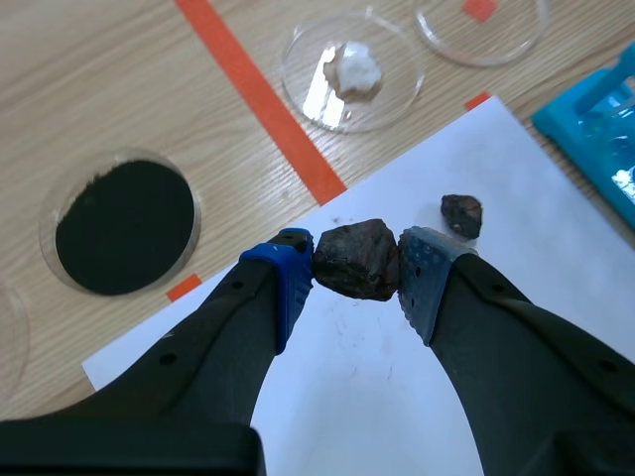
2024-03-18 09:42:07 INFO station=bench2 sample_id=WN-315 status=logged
> If you measured from the camera, would the mineral at (356, 259) or pixel (278, 42) be closer? Format: JSON
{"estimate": "mineral at (356, 259)"}
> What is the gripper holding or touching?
A dark, rough stone-like lump
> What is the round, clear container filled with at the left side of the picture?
It is filled with a fine black material that looks like powder.
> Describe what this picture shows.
A two-fingered gripper holds a dark lump above white paper on a wooden surface, with clear round dishes, orange-red tape and a blue plastic object around it.
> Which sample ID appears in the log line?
WN-315
